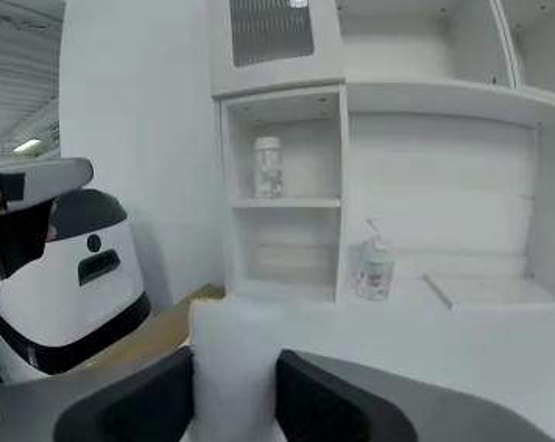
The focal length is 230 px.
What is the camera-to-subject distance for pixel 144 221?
35.28 inches

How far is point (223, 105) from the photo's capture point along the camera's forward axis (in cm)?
50.3

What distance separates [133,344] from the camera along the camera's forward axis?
45.5 centimetres

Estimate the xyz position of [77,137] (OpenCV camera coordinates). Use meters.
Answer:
(-0.989, -0.450, 0.903)

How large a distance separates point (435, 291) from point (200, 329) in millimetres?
705

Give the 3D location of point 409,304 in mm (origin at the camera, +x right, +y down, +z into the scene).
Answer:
(334, 200, 544)

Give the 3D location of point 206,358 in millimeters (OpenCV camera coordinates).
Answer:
(-30, 61, 90)

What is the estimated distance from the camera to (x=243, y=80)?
468mm

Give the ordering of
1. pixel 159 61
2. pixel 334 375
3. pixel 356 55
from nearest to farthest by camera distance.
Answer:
pixel 334 375 < pixel 356 55 < pixel 159 61

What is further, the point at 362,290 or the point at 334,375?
the point at 362,290

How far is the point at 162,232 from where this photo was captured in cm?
88.2

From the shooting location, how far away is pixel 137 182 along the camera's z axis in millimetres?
868

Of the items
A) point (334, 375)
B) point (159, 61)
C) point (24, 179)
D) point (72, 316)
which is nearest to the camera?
point (334, 375)

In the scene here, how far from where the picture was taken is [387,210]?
69.8 cm

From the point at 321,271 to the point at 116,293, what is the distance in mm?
660

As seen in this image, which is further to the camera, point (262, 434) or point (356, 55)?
point (356, 55)

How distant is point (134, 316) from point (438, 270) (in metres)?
1.01

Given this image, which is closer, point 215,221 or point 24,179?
point 24,179

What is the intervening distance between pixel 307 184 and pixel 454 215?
18.09 inches

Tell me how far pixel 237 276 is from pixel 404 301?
0.44 meters

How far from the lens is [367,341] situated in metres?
0.41

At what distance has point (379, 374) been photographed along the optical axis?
0.08 m

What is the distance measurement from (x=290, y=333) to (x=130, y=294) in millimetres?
574
